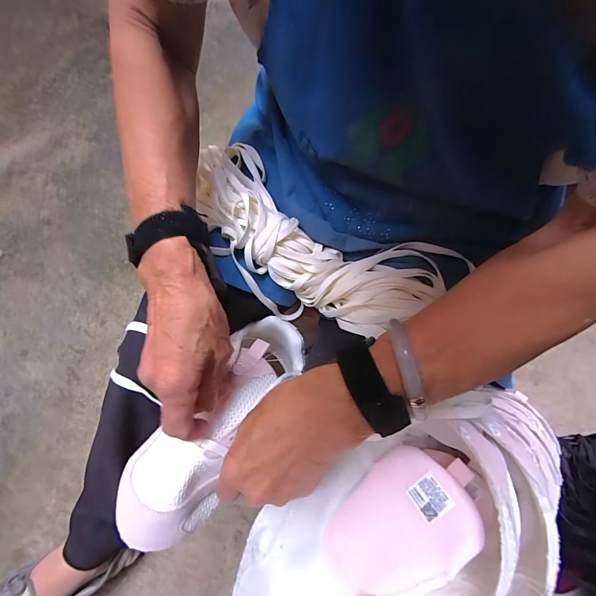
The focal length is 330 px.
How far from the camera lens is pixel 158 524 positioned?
259mm

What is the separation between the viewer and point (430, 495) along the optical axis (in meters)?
0.238

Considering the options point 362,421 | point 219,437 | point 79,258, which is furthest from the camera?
point 79,258

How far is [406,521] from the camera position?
0.238 m

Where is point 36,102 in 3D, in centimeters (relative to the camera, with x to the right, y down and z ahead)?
(-74.7, -55.8, 93.6)

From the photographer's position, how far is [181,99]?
268 mm

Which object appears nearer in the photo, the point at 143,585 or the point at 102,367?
the point at 143,585

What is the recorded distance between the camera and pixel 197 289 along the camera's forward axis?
0.784 ft

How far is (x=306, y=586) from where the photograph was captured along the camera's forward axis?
0.771ft

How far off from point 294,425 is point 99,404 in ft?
1.890

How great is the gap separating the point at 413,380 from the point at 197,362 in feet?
0.475

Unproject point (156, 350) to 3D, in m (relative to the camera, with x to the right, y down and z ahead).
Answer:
(-0.100, 0.037, 0.232)

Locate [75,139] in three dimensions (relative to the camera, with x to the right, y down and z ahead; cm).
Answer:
(-60.3, -42.9, 88.9)

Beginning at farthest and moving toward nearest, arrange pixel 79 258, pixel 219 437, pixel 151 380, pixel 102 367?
pixel 79 258
pixel 102 367
pixel 219 437
pixel 151 380

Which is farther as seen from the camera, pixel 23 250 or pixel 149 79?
pixel 23 250

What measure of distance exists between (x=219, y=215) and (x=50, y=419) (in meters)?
0.575

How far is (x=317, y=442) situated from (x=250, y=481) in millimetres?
55

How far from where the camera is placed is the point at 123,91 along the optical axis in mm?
248

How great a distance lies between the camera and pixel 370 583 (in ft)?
0.741

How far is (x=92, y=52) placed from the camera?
104.4 cm

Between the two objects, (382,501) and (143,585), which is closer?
(382,501)

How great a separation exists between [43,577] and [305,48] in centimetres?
68.6

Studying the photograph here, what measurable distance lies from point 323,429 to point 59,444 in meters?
0.630
